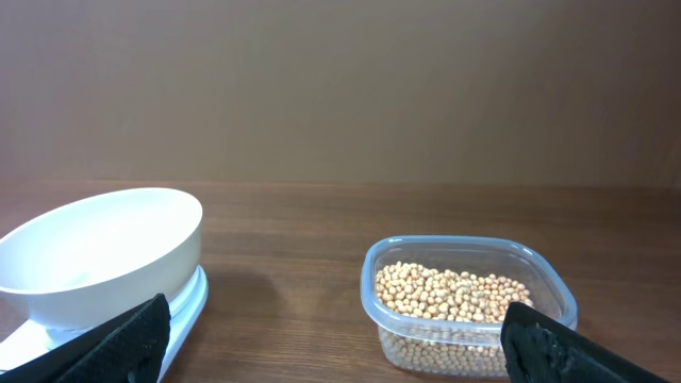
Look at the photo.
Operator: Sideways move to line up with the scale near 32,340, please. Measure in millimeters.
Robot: Left by 266 mm.
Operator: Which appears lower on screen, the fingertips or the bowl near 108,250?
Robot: The fingertips.
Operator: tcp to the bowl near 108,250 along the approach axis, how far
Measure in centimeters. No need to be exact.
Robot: 23 cm.
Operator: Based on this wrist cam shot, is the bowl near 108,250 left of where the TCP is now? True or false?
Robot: True.
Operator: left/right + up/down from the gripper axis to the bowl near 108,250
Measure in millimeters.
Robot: Left by 245 mm, down by 137 mm.
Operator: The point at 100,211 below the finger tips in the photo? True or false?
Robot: False.
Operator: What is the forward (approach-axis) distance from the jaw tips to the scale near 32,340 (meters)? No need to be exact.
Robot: 0.14 m.
